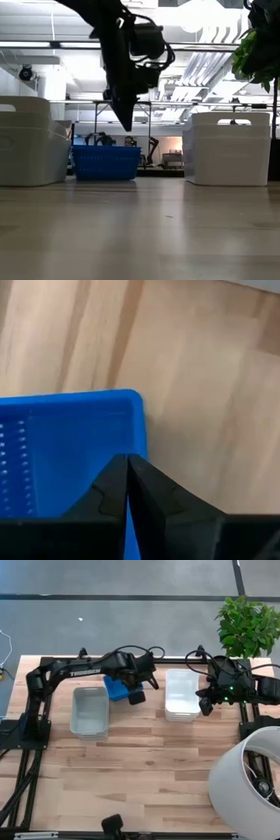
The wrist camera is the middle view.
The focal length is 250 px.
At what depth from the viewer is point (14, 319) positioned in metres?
0.215

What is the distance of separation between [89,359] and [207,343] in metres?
0.096

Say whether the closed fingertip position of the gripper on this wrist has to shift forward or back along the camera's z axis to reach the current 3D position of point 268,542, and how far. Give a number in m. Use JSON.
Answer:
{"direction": "back", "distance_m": 0.071}

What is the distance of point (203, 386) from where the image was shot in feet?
0.692

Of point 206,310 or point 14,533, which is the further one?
point 206,310

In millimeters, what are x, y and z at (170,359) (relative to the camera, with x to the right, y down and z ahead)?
(24, -50, 210)

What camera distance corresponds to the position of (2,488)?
7.48 inches

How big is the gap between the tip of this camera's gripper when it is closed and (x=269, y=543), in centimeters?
7.5

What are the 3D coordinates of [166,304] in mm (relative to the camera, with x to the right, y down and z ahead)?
(20, -93, 207)

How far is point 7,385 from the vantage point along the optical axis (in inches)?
8.69

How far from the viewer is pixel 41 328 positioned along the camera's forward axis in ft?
0.704

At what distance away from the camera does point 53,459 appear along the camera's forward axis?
0.226 meters

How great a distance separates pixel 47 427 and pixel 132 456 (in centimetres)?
14.3

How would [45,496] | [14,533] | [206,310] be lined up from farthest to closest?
[45,496] → [206,310] → [14,533]

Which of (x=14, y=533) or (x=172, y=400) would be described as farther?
(x=172, y=400)

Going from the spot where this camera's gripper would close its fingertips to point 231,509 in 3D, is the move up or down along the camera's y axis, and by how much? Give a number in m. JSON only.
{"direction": "down", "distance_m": 0.054}

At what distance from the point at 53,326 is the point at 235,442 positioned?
0.597 ft

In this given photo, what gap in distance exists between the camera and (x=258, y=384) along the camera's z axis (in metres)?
0.208

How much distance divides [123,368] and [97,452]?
77mm

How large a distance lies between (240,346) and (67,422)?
0.506 ft

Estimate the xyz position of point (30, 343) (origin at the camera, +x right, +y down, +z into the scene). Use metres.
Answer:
(-0.099, -0.069, 0.216)

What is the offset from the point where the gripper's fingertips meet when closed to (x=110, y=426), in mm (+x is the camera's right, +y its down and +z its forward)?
(-21, -14, 107)

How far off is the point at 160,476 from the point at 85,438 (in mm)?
148

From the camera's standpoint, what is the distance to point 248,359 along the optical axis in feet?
0.679

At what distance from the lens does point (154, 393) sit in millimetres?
214

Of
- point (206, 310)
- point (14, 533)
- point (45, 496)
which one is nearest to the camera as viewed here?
point (14, 533)
